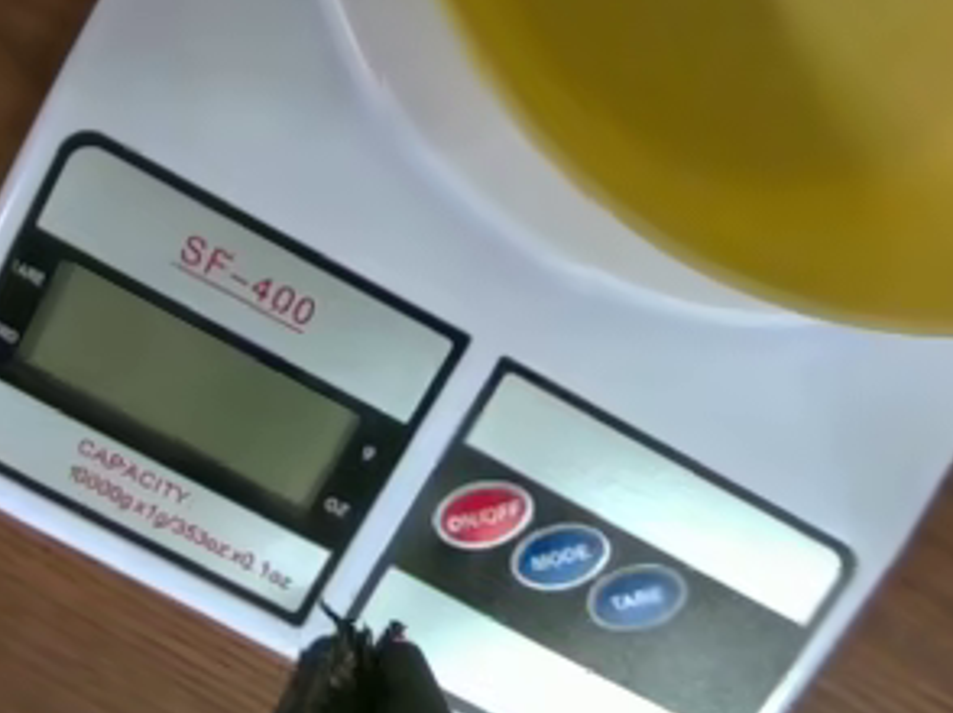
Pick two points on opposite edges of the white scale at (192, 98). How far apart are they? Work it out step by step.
True size ≈ 15.2 cm
Edge pixels: (67, 65), (919, 520)
Size in pixels = √((919 − 67)² + (520 − 65)²) = 966 px
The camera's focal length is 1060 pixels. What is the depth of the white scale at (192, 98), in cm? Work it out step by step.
Distance = focal length × true size / size in pixels = 1060 × 15.2 / 966 = 16.7 cm
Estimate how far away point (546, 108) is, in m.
0.109
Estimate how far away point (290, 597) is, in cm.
17.2
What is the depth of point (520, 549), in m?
0.170
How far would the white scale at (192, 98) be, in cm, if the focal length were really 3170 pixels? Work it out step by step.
Distance = focal length × true size / size in pixels = 3170 × 15.2 / 966 = 49.9 cm
